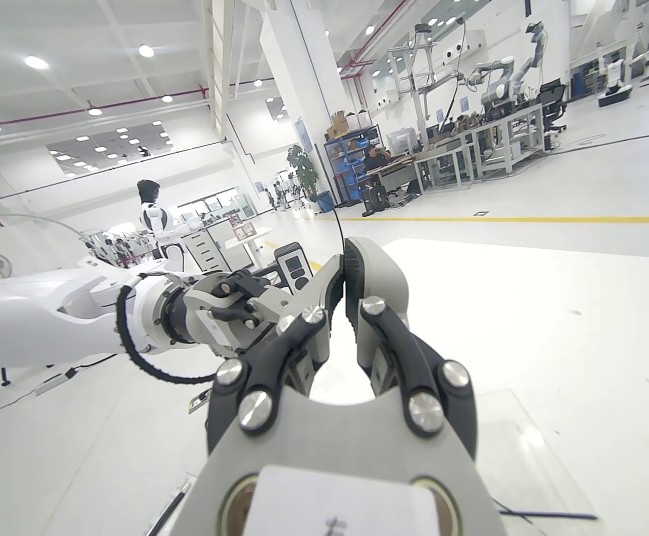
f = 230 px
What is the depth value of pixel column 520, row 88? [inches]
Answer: Relative to the camera, pixel column 520, row 88 sits at a depth of 130.8 inches.
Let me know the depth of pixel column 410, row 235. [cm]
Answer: From where the picture was taken, pixel column 410, row 235 is about 266.1 centimeters away.
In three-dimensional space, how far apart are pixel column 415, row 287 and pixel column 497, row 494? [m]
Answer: The straight-line distance between pixel column 415, row 287 and pixel column 497, row 494 is 0.343 meters.
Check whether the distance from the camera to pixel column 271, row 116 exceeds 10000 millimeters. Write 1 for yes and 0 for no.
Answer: 0
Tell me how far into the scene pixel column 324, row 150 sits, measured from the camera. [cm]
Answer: Measured from the camera, pixel column 324, row 150 is 454.1 centimeters away.
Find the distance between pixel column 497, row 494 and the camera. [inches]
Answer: In camera coordinates, pixel column 497, row 494 has a depth of 7.6 inches.
